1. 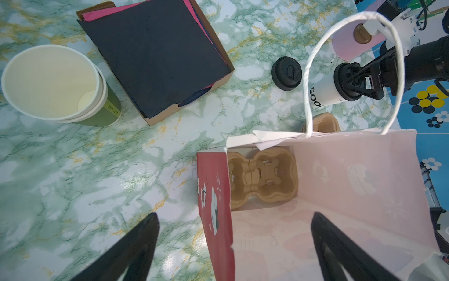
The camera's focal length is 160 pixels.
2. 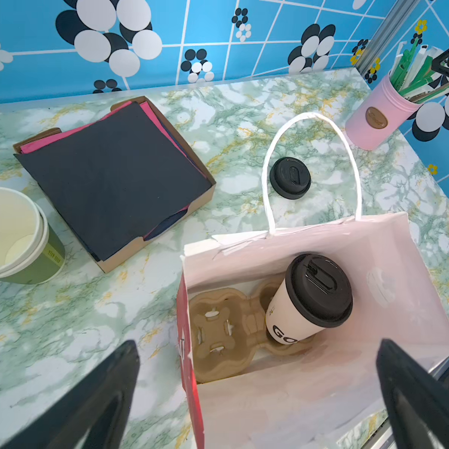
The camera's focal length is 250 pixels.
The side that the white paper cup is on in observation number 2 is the right.
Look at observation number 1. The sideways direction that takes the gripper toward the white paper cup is left.
